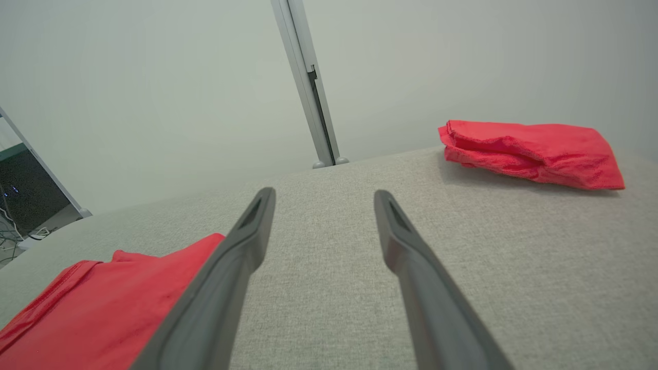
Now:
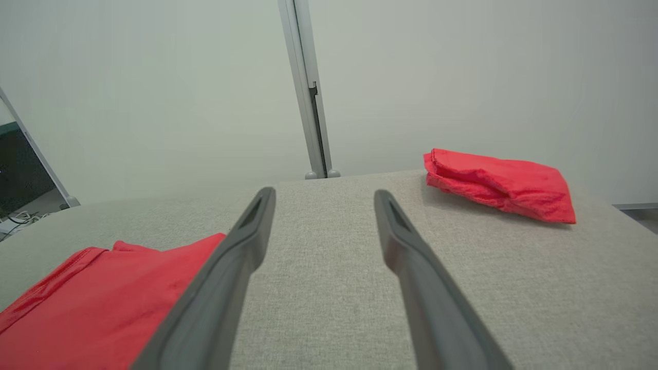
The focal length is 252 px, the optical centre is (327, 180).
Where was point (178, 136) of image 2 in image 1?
[179, 138]
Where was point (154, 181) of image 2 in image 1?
[161, 186]
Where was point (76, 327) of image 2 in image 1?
[67, 350]
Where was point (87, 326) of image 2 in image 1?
[78, 347]
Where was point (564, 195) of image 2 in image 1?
[608, 157]
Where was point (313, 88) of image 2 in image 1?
[312, 72]
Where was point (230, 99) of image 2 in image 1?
[227, 94]
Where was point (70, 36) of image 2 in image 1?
[59, 46]
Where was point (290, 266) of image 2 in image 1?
[299, 264]
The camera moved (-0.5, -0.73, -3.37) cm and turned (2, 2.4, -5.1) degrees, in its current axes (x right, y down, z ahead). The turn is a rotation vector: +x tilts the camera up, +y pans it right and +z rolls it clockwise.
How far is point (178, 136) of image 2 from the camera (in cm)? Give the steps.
Match in image 1: (179, 138)
Lens distortion: small
Without the rotation = (179, 138) rotated by (-2, -2.4, 5.1) degrees = (169, 132)
Disparity in x = 169 - 178 = -9 px, too small to triangulate
Depth by eye ≈ 78.2 cm
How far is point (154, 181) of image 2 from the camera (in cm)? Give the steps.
Match in image 1: (161, 186)
Lens distortion: small
Without the rotation = (161, 186) rotated by (-2, -2.4, 5.1) degrees = (145, 179)
Disparity in x = 145 - 154 = -9 px, too small to triangulate
Depth by eye ≈ 87.8 cm
